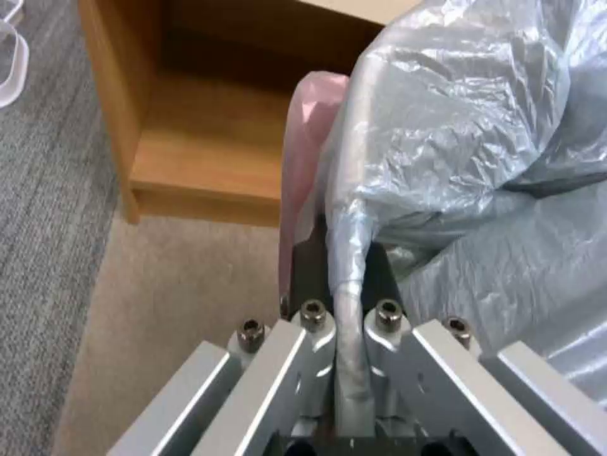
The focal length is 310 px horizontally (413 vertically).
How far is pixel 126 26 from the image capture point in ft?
1.155

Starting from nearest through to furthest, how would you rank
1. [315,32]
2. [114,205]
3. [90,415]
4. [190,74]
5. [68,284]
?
[90,415] → [68,284] → [114,205] → [190,74] → [315,32]

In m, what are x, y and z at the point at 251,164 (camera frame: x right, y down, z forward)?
(-0.077, -0.070, 0.462)

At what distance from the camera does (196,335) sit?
396mm

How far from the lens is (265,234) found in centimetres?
49.0

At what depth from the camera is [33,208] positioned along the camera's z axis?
1.384 feet

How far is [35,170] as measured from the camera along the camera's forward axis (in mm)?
448

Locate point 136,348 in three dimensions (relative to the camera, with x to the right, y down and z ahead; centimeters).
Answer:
(-20.1, 10.9, 37.3)

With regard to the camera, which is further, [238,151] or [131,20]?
[238,151]

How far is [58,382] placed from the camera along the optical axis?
34.0 centimetres

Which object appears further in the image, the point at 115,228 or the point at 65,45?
the point at 65,45

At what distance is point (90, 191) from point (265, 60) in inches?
13.54

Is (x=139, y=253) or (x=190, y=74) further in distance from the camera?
(x=190, y=74)

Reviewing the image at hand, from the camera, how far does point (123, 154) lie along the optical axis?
1.231 feet

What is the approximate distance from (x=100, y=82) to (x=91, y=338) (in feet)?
0.722

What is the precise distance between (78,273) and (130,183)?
0.357 ft

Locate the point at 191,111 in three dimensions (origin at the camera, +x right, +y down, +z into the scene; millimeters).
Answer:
(-174, -135, 481)

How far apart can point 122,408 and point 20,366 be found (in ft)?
0.377

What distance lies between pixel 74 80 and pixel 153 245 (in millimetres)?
308

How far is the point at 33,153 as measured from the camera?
1.505ft

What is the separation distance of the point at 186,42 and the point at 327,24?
0.872ft

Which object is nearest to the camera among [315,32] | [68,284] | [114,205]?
[68,284]

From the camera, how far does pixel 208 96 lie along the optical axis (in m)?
0.510
